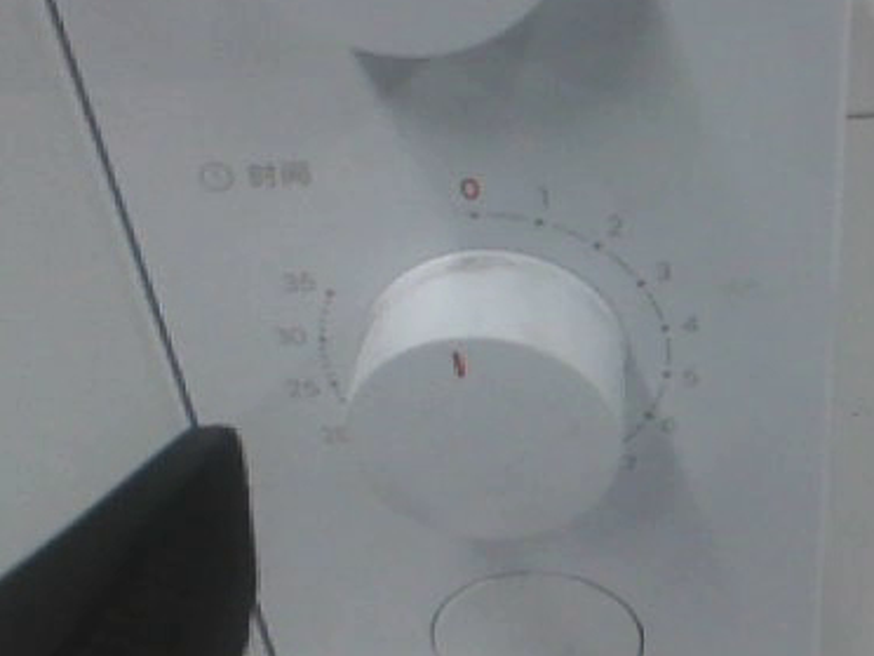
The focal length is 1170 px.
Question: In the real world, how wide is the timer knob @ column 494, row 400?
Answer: 3 cm.

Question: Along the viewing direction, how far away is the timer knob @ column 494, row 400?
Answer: 14 cm.

